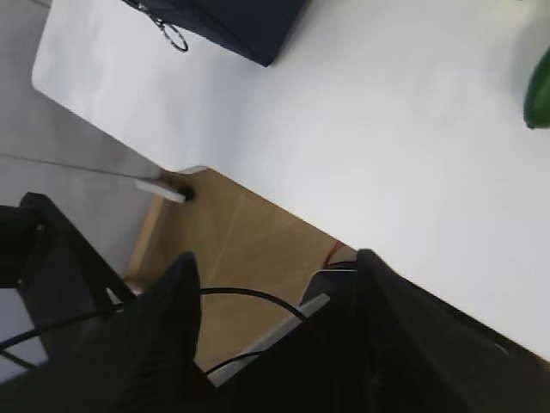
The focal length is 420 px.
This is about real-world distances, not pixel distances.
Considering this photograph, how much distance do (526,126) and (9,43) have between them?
107.2cm

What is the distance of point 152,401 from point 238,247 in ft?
4.084

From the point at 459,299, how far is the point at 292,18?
0.253 metres

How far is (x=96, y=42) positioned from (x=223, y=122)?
28.7cm

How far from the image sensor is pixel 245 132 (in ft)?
1.232

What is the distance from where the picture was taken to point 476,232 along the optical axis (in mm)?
253

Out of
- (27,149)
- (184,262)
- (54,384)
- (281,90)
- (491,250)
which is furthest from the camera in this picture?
(27,149)

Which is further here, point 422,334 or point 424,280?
point 424,280

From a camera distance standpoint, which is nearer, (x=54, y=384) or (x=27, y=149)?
(x=54, y=384)

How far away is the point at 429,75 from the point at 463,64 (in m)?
0.022

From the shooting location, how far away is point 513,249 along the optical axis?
240 mm

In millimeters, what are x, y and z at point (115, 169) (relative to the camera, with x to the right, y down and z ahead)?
(-487, -63, 1279)

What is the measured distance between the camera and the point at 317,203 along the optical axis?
323 mm

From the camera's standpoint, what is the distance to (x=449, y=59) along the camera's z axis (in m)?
0.277

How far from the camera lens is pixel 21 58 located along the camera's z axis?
3.222ft

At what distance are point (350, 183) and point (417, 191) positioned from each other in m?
0.049

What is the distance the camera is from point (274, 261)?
1218 millimetres

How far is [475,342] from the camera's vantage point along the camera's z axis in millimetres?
76

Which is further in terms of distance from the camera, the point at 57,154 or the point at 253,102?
the point at 57,154

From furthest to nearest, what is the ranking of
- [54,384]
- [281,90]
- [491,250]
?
[281,90], [491,250], [54,384]

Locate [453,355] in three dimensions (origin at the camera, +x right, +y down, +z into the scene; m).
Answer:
(0.029, 0.027, 0.071)

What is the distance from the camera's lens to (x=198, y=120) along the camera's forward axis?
1.363 ft

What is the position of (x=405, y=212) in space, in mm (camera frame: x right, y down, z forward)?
(85, 14, 281)
